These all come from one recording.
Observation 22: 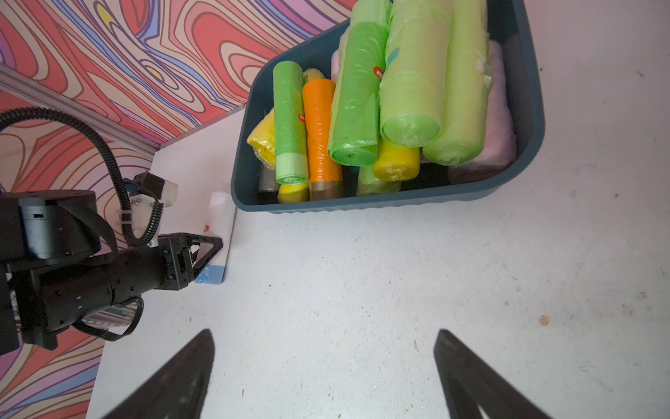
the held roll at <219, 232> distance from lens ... 0.429m.
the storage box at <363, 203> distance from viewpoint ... 0.237m.
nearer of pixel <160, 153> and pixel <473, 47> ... Pixel <473, 47>.
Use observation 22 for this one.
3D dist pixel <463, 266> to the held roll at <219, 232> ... 0.384m.
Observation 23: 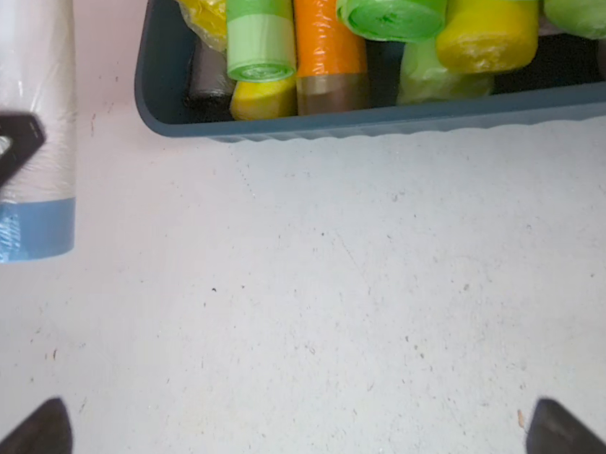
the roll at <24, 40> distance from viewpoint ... 0.240m.
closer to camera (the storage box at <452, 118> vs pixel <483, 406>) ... The storage box at <452, 118>.
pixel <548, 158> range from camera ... 0.262m.
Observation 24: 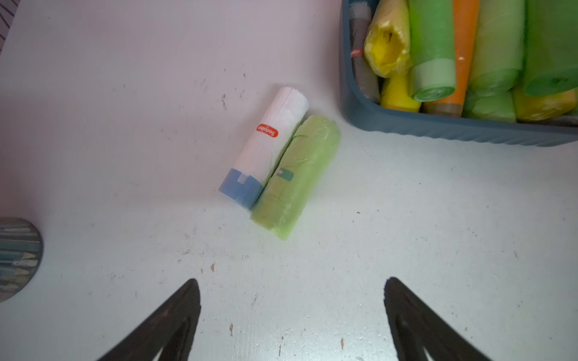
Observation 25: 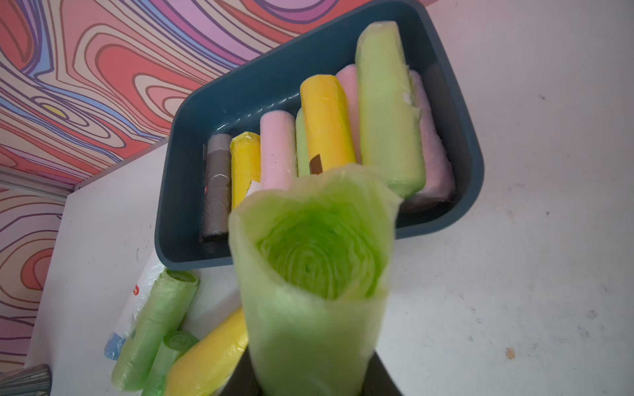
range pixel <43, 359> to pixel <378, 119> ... 0.701m.
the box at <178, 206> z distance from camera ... 0.320m.
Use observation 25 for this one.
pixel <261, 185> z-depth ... 0.271m.
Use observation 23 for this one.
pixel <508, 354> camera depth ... 0.261m.
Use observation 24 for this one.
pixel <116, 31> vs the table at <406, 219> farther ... Pixel <116, 31>.
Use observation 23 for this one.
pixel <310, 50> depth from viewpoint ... 0.285m.
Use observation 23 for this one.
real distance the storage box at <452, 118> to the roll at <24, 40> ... 0.218m.
